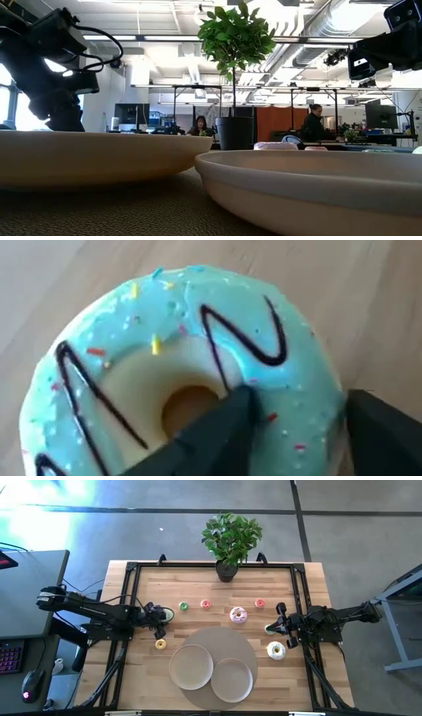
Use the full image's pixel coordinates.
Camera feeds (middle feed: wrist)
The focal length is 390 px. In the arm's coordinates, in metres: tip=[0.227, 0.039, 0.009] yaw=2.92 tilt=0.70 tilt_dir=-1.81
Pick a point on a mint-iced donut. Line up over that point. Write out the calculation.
Mint-iced donut: pixel (182, 392)
Going straight down, the gripper lands at: (306, 411)
Gap right in the image ≈ -0.035 m
Gap up in the image ≈ 0.005 m
Image right, in the arm's axes = (cos(yaw), sin(yaw)) = (cos(2.92), sin(2.92)) = (-0.976, 0.220)
Image up, in the arm's axes = (-sin(yaw), cos(yaw)) = (-0.220, -0.976)
Move = gap right × image right + gap up × image up = -0.035 × (-0.976, 0.220) + 0.005 × (-0.220, -0.976) = (0.033, -0.013) m
New position = tip + move = (0.227, 0.039) + (0.033, -0.013) = (0.260, 0.026) m
Distance to move = √(0.033² + (-0.013)²) = 0.035 m
Lined up to begin with (within 0.02 m)? 0.035 ≥ 0.02, so no
